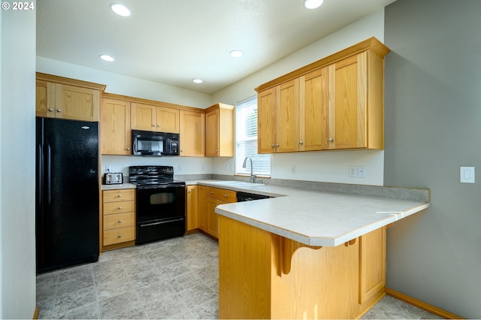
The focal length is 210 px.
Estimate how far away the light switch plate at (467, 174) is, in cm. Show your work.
Edges: (467, 166), (467, 183)
Physical span ≈ 12.4 cm
Apparent span = 183 - 166 = 17 px
Depth = focal length * physical span / apparent span = 210 * 12.4 / 17 = 153.2 cm
